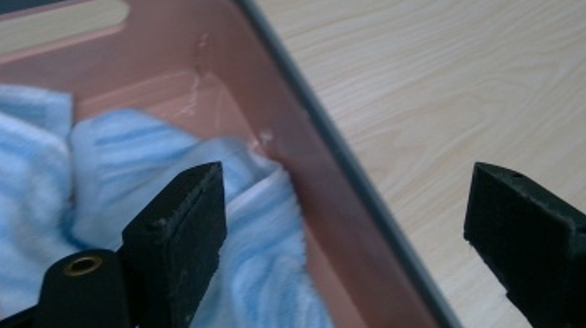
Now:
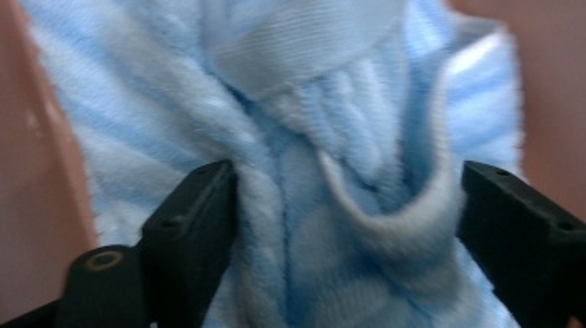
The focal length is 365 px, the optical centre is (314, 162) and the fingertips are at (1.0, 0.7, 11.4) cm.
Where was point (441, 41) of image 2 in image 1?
[234, 188]
